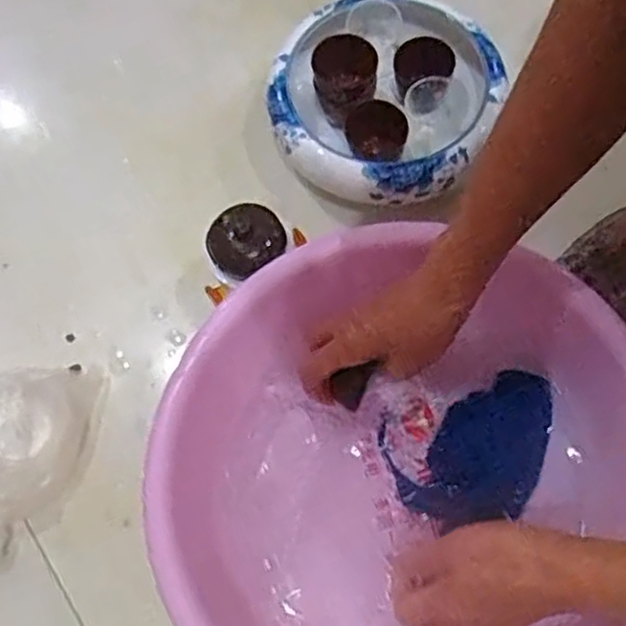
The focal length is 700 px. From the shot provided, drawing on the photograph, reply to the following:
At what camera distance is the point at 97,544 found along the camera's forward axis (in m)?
0.55

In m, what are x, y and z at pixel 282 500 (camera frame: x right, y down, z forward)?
(-0.021, 0.137, 0.515)

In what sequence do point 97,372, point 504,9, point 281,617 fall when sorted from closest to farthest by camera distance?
1. point 281,617
2. point 97,372
3. point 504,9

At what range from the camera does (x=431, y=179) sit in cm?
56.5

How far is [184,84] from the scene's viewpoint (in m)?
0.69

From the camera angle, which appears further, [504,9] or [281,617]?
[504,9]

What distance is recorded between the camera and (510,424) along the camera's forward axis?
0.53 m

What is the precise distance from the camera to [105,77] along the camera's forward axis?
0.68 m

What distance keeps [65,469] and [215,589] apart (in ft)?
0.52

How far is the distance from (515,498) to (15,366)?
0.41 meters

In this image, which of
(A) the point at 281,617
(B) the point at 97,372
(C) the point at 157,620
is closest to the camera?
(A) the point at 281,617

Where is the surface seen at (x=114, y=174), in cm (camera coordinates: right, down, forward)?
(-18.0, -12.6, 65.7)

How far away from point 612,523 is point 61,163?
55.4 centimetres

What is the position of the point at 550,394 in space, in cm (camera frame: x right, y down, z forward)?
(18.4, 6.3, 52.7)

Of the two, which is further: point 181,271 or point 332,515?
point 181,271

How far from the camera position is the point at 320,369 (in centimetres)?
50.6

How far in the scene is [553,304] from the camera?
52.7 centimetres

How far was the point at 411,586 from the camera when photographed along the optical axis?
454 mm

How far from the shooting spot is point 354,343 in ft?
1.56

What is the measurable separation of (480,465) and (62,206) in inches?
17.03

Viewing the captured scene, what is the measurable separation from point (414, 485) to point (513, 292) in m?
0.17

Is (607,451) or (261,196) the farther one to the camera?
(261,196)

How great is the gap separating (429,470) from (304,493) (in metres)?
0.10
